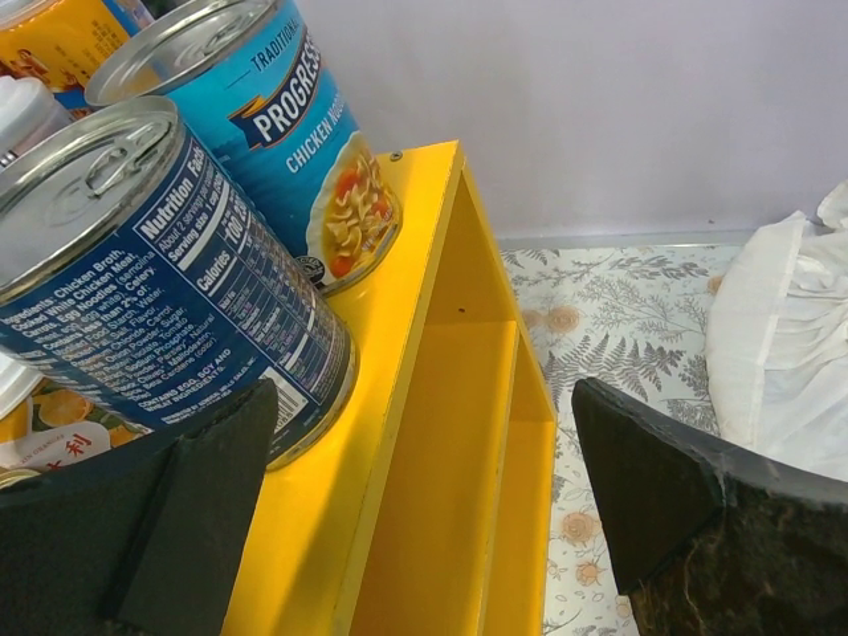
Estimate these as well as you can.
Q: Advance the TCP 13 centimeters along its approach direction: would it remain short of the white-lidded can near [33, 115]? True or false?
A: false
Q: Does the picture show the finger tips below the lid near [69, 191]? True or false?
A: True.
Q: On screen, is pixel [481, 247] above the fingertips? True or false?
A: True.
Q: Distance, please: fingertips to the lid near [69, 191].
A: 11.6 centimeters away.
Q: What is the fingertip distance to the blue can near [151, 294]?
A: approx 7.7 centimeters
